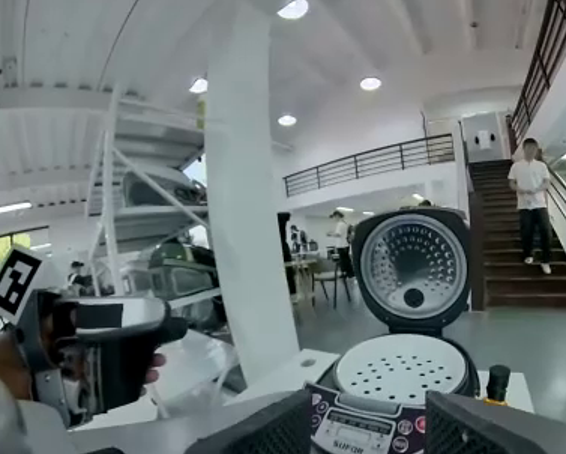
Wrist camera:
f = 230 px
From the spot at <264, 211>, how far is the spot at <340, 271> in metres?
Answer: 2.4 meters
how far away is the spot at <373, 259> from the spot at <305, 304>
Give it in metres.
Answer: 2.9 meters
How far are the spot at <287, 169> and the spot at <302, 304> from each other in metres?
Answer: 5.8 meters
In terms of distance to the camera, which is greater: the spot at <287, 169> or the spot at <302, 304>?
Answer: the spot at <287, 169>
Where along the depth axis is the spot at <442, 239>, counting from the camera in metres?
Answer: 0.4 meters
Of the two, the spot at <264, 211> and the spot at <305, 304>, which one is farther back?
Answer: the spot at <305, 304>
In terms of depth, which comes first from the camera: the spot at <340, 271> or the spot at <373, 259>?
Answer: the spot at <373, 259>
